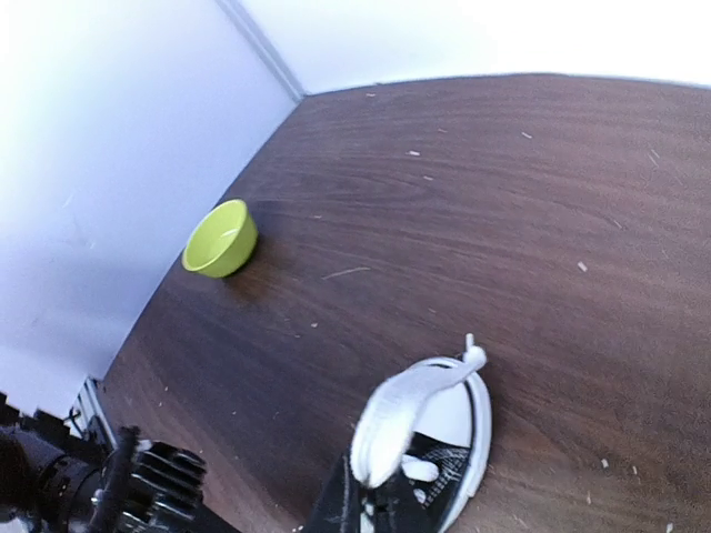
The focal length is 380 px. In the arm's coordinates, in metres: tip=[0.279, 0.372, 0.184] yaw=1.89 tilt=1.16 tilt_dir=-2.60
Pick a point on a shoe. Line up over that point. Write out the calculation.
Shoe: at (440, 460)
Spot straight below the gripper: (490, 491)
Error right in the image ≈ -0.019 m
Error up in the image ≈ 0.021 m
Image right, in the arm's axes = (cos(yaw), sin(yaw)) = (cos(1.89), sin(1.89)) = (-0.314, 0.949)
Image up, in the arm's axes = (-sin(yaw), cos(yaw)) = (-0.949, -0.314)
Move = error right × image right + error up × image up = -0.019 × (-0.314, 0.949) + 0.021 × (-0.949, -0.314) = (-0.014, -0.025) m
Goal = tip + move = (0.279, 0.372) + (-0.014, -0.025) = (0.265, 0.347) m
Length of the move = √((-0.014)² + (-0.025)²) = 0.029 m
Lined up already (within 0.02 m)? 0.029 ≥ 0.02, so no
